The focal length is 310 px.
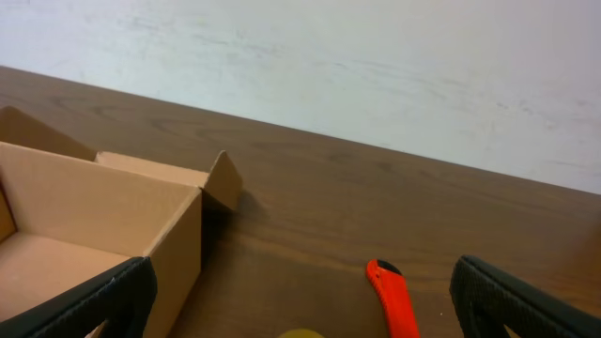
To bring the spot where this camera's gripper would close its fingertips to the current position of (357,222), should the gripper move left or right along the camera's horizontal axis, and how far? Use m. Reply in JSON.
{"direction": "right", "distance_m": 0.078}

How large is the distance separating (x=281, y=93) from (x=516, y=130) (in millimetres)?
444

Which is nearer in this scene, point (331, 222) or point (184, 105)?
point (331, 222)

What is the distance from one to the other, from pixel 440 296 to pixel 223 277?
0.222 meters

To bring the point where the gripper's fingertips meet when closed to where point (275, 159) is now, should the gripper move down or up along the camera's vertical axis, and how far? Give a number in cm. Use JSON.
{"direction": "up", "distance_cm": 4.9}

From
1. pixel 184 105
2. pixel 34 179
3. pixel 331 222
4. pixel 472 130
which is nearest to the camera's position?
pixel 34 179

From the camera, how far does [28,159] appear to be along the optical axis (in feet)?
0.837

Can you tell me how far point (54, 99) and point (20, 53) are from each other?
220mm

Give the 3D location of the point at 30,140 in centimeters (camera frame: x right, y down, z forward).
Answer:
(-25.3, -2.6, 28.6)

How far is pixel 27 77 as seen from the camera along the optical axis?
628 millimetres

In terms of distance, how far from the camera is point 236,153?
499 millimetres

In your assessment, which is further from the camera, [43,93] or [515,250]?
[43,93]

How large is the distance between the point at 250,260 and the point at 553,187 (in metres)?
0.622

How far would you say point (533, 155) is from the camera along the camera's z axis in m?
0.578

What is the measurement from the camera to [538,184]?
23.42 inches

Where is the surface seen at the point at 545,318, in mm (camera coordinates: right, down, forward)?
(54, 33, 66)

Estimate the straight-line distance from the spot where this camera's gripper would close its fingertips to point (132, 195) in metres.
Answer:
0.215

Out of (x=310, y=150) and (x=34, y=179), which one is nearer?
(x=34, y=179)

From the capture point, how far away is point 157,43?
1.907 feet

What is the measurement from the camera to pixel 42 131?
0.974 feet

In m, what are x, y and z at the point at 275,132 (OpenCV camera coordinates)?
(-0.043, -0.067, 0.593)

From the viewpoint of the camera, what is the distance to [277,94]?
58.8cm

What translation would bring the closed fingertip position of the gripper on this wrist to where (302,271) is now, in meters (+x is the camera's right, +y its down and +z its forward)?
(0.005, 0.072, 0.218)

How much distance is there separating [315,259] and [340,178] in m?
0.183

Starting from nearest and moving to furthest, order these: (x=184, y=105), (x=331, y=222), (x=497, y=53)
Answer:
(x=331, y=222) → (x=497, y=53) → (x=184, y=105)

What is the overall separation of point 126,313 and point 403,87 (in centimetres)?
56.4

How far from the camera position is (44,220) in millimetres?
286
